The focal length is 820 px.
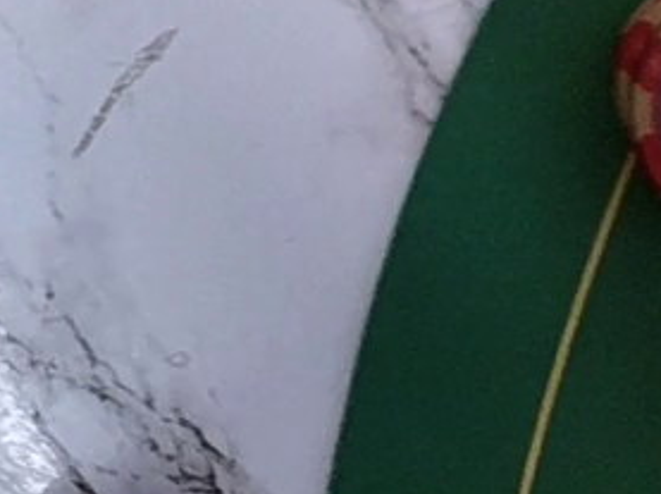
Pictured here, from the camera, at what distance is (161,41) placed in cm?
14.1

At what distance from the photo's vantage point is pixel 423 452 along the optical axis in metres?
0.148

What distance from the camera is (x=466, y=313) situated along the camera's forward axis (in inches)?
5.80

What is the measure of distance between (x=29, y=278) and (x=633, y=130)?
112 mm

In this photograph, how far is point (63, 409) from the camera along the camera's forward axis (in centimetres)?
14.2

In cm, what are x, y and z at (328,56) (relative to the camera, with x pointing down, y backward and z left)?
(-3.4, -14.4, 0.0)

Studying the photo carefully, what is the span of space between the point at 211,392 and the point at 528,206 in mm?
67

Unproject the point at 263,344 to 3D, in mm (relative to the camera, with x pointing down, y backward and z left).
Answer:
(17, -145, 12)

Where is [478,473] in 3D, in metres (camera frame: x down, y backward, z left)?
(0.042, -0.149, -0.028)

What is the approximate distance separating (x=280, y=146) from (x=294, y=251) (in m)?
0.019

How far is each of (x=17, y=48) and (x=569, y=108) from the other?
10.1cm

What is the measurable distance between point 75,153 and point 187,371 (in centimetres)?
4.4

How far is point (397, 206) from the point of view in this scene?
0.481 ft

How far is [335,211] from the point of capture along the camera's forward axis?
0.478 feet

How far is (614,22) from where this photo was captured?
0.486ft

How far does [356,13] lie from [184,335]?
0.215 ft

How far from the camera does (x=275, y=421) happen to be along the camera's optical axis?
146 mm

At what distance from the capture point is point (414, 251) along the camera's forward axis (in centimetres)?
14.6
